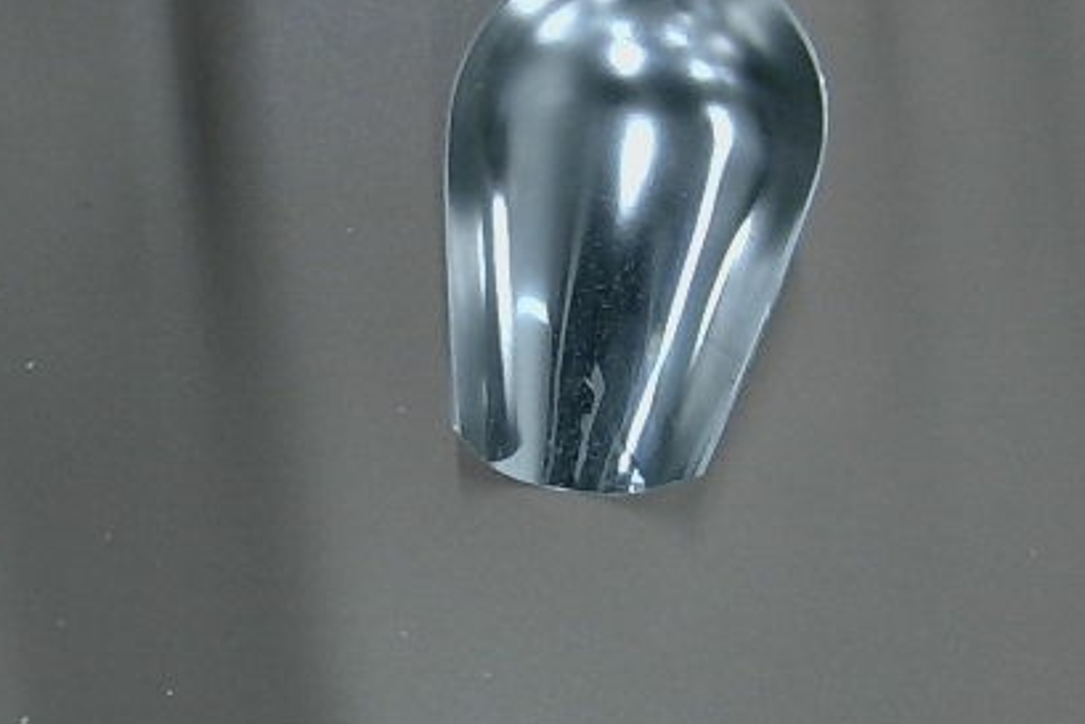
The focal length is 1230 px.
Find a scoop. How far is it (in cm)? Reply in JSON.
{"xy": [630, 250], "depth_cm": 32.9}
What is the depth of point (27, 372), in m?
0.361
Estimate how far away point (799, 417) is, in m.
0.354
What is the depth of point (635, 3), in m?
0.321
